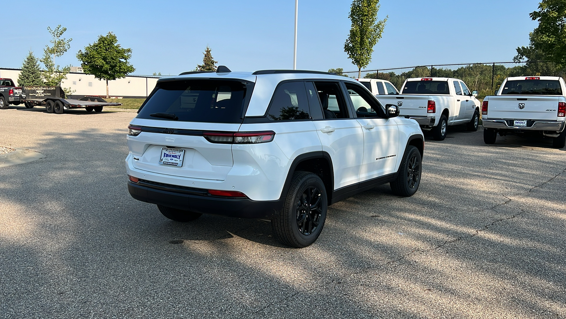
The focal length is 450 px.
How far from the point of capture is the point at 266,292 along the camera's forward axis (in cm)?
368

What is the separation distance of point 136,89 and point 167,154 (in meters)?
60.1

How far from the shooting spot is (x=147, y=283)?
3805 mm

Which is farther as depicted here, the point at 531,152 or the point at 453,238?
the point at 531,152

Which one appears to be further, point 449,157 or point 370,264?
point 449,157

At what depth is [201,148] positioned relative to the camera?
407 centimetres

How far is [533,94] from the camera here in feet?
44.3

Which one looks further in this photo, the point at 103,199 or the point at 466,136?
the point at 466,136

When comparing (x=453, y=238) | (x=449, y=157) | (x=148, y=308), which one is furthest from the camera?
(x=449, y=157)

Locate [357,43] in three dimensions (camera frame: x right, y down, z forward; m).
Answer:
(4.12, -6.41, 24.80)

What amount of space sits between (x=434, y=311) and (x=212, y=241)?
2.43 metres

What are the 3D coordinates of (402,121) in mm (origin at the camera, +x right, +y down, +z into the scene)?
(1750, -563, 6594)

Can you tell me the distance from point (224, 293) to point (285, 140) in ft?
4.90

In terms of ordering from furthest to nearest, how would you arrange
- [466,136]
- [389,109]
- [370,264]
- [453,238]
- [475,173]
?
[466,136], [475,173], [389,109], [453,238], [370,264]

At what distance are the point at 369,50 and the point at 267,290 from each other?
23.1 m

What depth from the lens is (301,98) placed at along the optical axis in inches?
188

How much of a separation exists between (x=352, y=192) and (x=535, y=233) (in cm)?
217

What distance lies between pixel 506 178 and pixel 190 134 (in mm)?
6633

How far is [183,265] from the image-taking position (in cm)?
420

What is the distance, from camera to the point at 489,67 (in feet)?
87.4

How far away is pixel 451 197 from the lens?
693 centimetres

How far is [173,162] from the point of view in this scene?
14.1 feet

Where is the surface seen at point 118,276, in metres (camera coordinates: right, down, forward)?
(-1.43, 1.02, 3.93)
